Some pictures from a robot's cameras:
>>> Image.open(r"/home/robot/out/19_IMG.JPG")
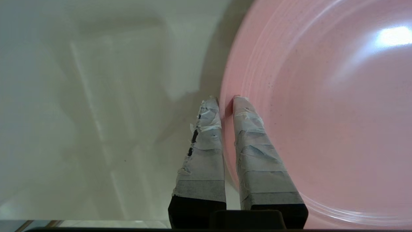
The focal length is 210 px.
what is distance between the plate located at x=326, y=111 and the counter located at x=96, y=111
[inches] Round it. 6 in
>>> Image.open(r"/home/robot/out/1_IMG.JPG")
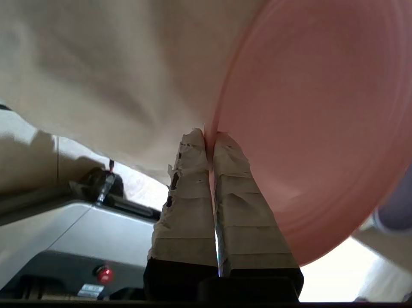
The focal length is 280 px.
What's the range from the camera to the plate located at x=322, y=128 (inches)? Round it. 8 in
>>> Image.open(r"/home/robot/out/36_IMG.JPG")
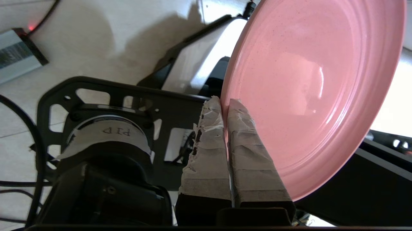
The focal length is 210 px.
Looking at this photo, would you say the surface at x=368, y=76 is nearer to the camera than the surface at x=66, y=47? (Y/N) Y
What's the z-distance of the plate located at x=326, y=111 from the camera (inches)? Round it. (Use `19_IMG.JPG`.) 6 in
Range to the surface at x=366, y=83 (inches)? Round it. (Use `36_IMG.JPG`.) 8 in
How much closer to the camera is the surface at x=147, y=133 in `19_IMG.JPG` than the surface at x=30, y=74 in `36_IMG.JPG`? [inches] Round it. 17 in
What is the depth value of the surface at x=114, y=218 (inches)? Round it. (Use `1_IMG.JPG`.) 18 in
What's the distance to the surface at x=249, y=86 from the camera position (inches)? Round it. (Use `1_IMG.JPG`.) 6 in
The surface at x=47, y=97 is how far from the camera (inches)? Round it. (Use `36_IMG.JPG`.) 9 in
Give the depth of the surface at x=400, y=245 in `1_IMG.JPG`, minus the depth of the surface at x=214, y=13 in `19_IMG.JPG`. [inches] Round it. 13 in
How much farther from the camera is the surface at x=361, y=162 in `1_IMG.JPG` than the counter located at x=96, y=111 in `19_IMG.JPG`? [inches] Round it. 3 in
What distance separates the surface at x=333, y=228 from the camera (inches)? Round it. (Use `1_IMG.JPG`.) 9 in
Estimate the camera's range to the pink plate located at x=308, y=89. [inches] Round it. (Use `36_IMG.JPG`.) 8 in
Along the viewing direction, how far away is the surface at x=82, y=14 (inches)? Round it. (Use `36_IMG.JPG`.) 22 in
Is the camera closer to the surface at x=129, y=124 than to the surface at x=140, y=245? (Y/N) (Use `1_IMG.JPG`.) Y
